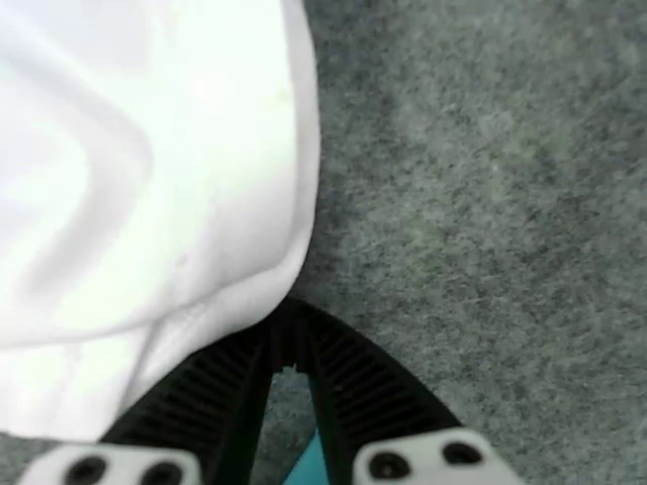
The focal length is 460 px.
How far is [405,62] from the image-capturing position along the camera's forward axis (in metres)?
0.10

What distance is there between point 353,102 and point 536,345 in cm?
9.0

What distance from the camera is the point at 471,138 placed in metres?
0.11

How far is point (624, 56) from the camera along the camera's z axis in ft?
0.34

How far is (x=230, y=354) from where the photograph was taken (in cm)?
10.3

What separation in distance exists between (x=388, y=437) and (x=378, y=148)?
0.206 ft

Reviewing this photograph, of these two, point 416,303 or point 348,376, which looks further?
point 416,303

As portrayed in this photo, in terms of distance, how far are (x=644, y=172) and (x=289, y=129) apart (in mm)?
97

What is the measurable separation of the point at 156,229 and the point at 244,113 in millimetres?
23

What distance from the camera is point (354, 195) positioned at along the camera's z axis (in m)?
0.11

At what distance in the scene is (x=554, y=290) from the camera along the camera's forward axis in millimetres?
128

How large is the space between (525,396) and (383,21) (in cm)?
11.8

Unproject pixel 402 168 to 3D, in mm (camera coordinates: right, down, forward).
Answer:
(22, -17, 111)

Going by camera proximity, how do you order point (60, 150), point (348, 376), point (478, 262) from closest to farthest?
point (60, 150), point (348, 376), point (478, 262)

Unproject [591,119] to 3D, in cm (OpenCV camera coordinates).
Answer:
(6.6, -2.8, 10.8)

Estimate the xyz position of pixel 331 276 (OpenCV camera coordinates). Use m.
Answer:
(0.005, 0.010, 0.123)

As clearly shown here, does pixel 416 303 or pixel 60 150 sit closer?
pixel 60 150

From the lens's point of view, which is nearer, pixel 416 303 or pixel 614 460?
pixel 416 303

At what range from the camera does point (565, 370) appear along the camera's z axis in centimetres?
14.0

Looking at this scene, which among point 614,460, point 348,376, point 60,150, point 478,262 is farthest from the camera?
point 614,460

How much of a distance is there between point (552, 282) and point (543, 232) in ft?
0.05

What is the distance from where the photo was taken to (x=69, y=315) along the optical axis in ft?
0.24

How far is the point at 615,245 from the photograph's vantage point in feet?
0.40
